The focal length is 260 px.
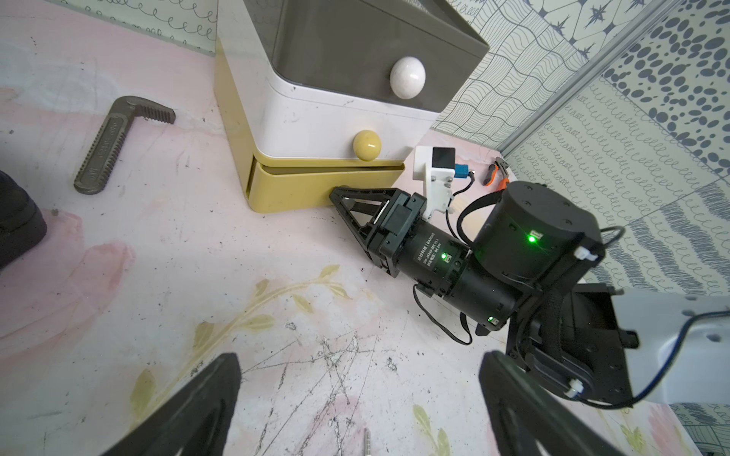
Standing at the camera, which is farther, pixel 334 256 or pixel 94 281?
pixel 334 256

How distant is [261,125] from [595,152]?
0.797 meters

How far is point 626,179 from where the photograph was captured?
1.936 ft

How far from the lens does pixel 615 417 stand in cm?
38.4

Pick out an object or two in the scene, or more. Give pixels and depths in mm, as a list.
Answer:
- white knob [408, 77]: 201 mm

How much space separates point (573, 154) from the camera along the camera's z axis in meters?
0.679

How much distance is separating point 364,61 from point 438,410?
1.026ft

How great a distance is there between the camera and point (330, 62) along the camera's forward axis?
0.184 m

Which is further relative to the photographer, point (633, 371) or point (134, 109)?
point (134, 109)

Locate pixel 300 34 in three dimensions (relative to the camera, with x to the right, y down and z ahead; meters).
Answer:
(-0.037, -0.111, 0.162)

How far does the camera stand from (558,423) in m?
0.063

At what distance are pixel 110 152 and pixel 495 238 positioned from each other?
345 mm

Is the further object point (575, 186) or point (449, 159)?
point (575, 186)

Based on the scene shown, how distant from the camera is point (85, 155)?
23.5 centimetres

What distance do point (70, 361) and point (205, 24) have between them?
1.416 ft

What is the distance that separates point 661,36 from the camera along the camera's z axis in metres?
0.552

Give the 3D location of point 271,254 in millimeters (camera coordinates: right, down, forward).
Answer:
(-93, 32, 268)

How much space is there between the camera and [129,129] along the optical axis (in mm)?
268
